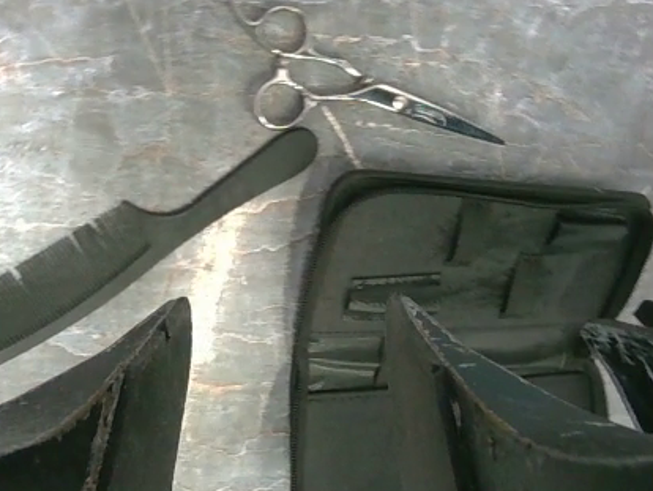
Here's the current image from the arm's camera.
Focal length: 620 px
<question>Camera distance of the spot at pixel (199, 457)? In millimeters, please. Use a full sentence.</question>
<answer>The distance between the lens and the spot at pixel (199, 457) is 328 mm.</answer>
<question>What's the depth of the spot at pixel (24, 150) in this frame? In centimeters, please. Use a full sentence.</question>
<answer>The distance between the lens and the spot at pixel (24, 150) is 25.2 cm.</answer>
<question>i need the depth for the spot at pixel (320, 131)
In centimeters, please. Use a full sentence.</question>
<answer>From the lens, the spot at pixel (320, 131) is about 30.3 cm away.</answer>
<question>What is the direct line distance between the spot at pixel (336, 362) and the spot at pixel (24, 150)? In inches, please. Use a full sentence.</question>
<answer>The distance from the spot at pixel (336, 362) to the spot at pixel (24, 150) is 7.4 in.</answer>
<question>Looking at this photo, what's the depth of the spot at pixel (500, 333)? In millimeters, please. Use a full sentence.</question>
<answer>Relative to the camera, the spot at pixel (500, 333) sits at a depth of 377 mm.</answer>
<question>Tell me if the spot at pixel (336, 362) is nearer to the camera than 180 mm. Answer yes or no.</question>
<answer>no</answer>
